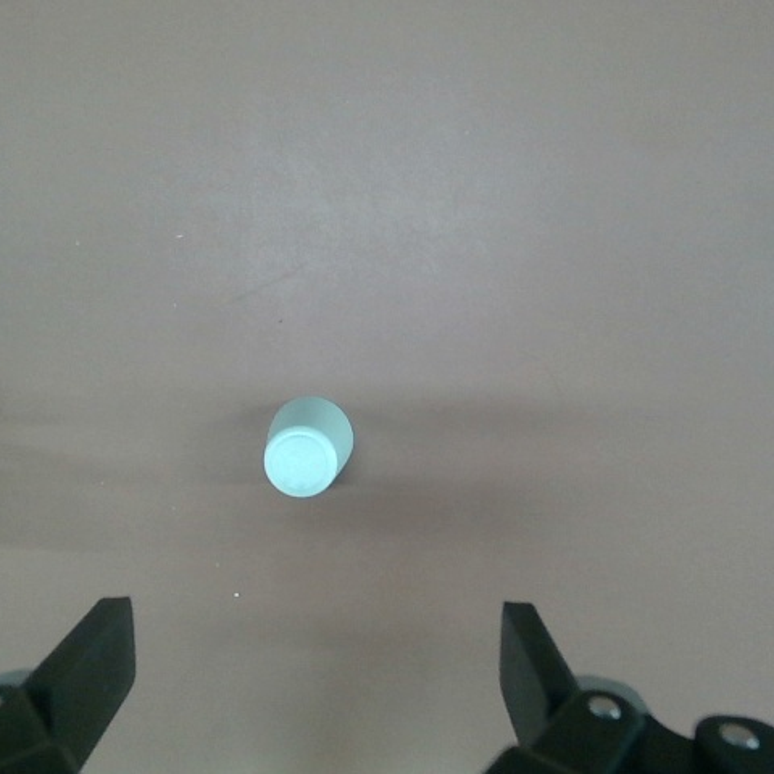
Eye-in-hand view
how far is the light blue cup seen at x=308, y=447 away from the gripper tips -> 12.3 in
